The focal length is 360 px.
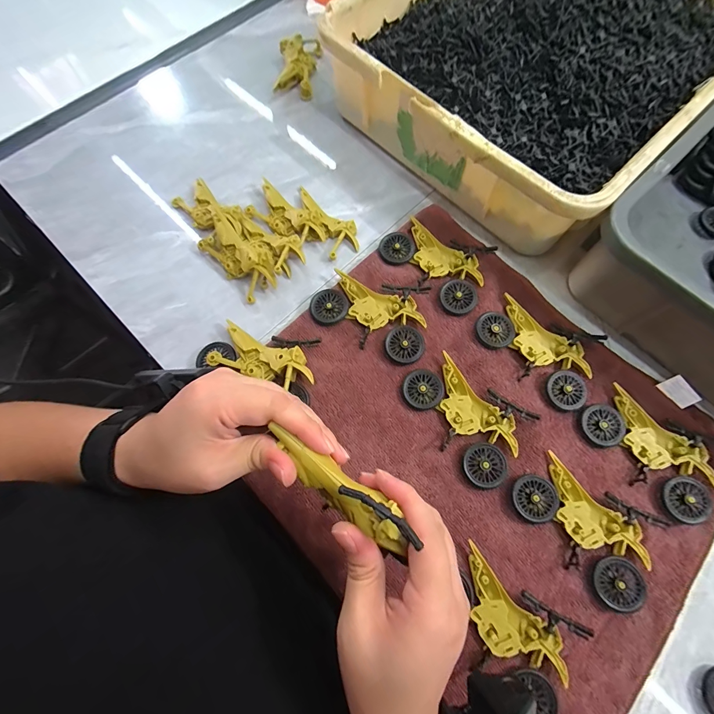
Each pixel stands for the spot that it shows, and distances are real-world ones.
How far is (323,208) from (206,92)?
24.4 cm

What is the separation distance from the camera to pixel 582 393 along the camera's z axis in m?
0.328

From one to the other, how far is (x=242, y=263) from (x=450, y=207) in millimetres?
250

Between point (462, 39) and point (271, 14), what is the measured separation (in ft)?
1.007

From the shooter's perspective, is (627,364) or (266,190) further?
(266,190)

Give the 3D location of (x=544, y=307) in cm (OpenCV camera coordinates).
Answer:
(18.7, -5.0, 35.5)

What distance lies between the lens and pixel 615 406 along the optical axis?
33.1cm

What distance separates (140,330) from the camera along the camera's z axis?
0.363 metres

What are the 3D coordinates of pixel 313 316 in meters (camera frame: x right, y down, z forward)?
(-0.044, -0.041, 0.357)

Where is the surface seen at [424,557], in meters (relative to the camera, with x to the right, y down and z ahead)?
(0.034, 0.099, 0.176)

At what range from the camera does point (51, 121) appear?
44.7 cm

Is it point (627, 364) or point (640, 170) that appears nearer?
point (640, 170)

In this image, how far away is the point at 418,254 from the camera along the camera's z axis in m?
0.378

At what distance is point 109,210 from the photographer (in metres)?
0.410

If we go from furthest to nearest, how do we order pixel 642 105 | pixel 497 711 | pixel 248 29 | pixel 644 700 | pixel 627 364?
1. pixel 248 29
2. pixel 642 105
3. pixel 627 364
4. pixel 644 700
5. pixel 497 711

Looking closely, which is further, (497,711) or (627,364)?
(627,364)

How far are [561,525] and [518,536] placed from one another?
38 mm

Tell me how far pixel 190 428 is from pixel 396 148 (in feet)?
1.291

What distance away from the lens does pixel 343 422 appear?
1.074 feet

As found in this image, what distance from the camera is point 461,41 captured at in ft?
1.358

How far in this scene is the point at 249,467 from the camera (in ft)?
0.670

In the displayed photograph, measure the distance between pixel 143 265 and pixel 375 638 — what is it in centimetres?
40.0

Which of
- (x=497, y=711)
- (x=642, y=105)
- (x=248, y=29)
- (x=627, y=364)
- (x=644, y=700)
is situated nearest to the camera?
(x=497, y=711)
